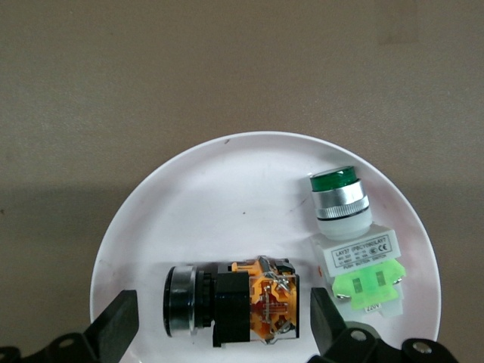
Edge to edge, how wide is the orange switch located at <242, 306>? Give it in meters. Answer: 0.039 m
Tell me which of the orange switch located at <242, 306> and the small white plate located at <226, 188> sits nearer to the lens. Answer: the orange switch
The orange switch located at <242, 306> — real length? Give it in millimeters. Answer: 66 mm
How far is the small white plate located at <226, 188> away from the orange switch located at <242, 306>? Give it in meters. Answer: 0.063 m
